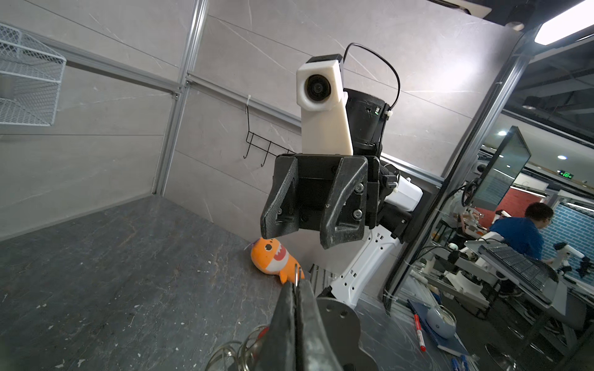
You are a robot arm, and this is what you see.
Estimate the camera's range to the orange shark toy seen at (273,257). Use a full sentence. The range from the camera to the orange shark toy seen at (273,257) is 66 cm.
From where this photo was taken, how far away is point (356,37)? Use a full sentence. Looking through the camera, point (356,37) is about 69 cm away.
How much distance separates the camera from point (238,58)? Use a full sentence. In camera coordinates, point (238,58) has a depth of 78 cm.
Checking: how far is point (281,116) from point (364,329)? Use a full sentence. The distance of point (281,116) from point (364,329) is about 71 cm.
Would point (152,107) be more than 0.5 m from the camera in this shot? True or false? true
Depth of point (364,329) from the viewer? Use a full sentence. In camera coordinates, point (364,329) has a depth of 64 cm.
